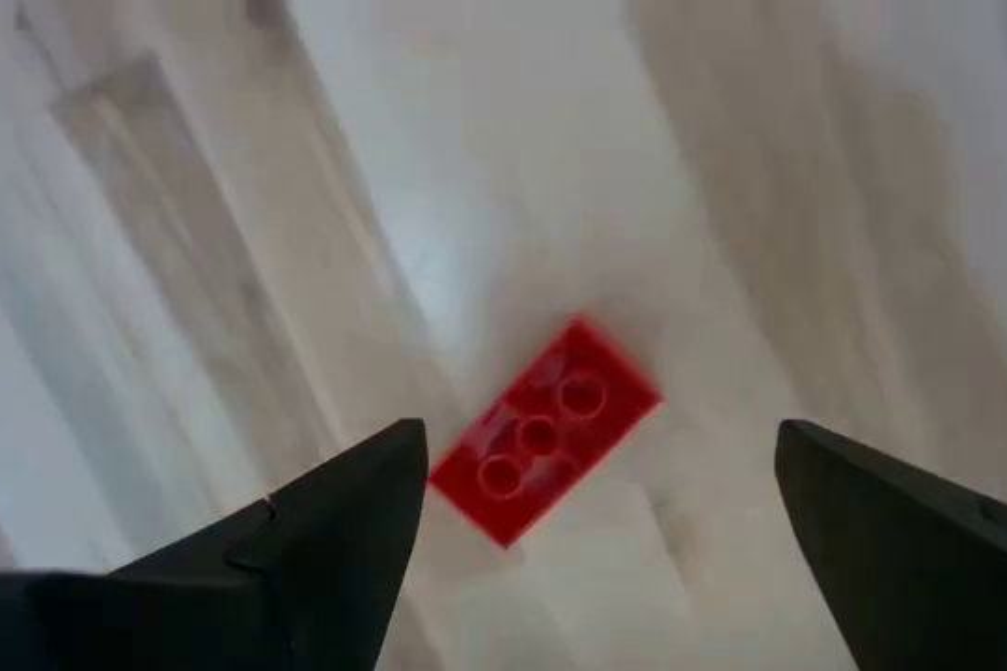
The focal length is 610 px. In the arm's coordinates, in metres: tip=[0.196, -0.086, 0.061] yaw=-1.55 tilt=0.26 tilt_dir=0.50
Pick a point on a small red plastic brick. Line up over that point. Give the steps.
Small red plastic brick: at (541, 429)
Spot straight below the gripper: (616, 388)
Error right in the image: about -0.020 m
Error up in the image: about -0.012 m
Image right, in the arm's axes = (cos(yaw), sin(yaw)) = (cos(-1.55), sin(-1.55)) = (0.021, -1.000)
Image up, in the arm's axes = (-sin(yaw), cos(yaw)) = (1.000, 0.021)
Move = error right * image right + error up * image up = -0.020 * (0.021, -1.000) + (-0.012) * (1.000, 0.021) = (-0.012, 0.020) m
Goal = tip + move = (0.196, -0.086) + (-0.012, 0.020) = (0.184, -0.066) m
Length of the move = sqrt((-0.012)^2 + 0.020^2) = 0.023 m
Lined up before moving (within 0.02 m)? 0.023 >= 0.02, so no
